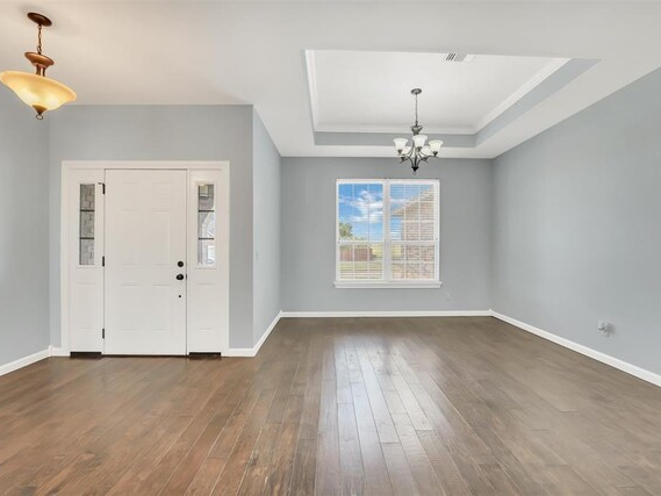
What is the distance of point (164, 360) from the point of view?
153 inches

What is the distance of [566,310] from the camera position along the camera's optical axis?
14.3ft

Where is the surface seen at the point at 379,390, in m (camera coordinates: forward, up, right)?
(2.99, -1.24, 0.43)

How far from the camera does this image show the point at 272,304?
5.32 metres

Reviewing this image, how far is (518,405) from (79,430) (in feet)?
10.5

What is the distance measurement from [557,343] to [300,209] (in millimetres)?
4346

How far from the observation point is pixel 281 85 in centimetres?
347

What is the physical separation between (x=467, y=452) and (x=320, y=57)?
11.9 feet

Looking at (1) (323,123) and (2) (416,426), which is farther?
(1) (323,123)

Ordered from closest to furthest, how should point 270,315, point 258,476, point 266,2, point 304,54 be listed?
point 258,476 < point 266,2 < point 304,54 < point 270,315

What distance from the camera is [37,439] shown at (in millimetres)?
2261

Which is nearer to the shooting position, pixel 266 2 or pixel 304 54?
pixel 266 2

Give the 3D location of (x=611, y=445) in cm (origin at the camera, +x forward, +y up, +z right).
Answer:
(213, -124, 177)

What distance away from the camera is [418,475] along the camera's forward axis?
73.5 inches

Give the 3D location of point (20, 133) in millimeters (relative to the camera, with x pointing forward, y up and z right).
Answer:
(3656, 1199, -3232)

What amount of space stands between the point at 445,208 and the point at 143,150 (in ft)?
15.7

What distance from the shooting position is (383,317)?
6053mm

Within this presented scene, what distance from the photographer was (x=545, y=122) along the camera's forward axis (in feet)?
14.6

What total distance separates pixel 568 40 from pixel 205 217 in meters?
3.82

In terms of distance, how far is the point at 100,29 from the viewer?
105 inches

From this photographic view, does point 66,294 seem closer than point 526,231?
Yes

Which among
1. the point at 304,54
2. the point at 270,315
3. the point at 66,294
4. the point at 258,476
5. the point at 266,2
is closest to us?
the point at 258,476

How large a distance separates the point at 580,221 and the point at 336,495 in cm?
416
